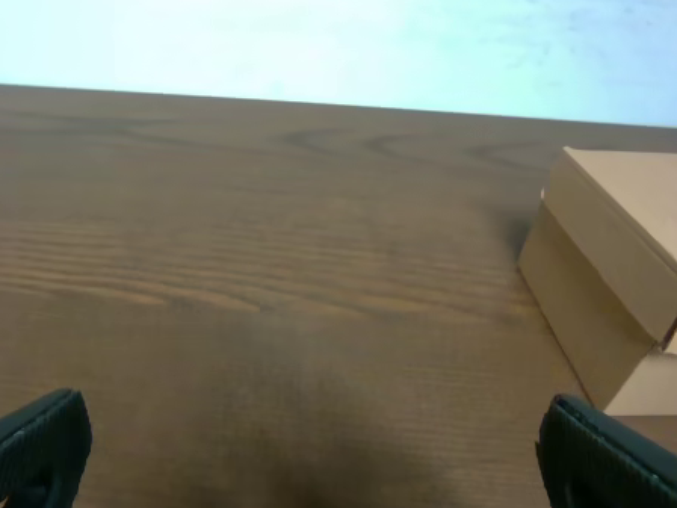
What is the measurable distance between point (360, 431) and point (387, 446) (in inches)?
0.63

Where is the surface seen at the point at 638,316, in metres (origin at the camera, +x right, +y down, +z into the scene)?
(0.147, 0.031, 0.248)

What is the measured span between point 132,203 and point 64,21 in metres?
0.287

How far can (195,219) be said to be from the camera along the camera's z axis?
394 millimetres

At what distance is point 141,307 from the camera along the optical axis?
316mm

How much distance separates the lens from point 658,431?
0.281 m

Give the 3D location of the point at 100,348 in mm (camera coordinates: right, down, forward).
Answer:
(-144, 57, 289)

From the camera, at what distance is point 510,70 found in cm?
57.2

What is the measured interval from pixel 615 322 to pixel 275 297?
7.96 inches

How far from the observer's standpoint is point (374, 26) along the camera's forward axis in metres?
0.540

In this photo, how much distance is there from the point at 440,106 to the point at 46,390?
50.9 centimetres

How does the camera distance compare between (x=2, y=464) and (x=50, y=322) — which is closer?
(x=2, y=464)

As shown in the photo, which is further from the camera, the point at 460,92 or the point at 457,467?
the point at 460,92

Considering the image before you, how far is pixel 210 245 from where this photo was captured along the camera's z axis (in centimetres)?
37.1

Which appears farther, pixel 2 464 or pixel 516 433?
pixel 516 433

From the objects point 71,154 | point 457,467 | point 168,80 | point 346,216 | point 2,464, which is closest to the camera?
point 2,464

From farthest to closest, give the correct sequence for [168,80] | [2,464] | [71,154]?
1. [168,80]
2. [71,154]
3. [2,464]

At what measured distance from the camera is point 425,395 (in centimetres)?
28.5

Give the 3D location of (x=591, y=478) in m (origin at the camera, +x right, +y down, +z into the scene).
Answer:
(0.042, 0.037, 0.084)

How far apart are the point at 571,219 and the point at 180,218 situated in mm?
285

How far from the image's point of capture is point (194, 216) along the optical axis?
398mm

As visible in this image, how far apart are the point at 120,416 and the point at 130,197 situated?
0.215 meters

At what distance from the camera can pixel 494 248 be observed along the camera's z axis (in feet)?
1.312
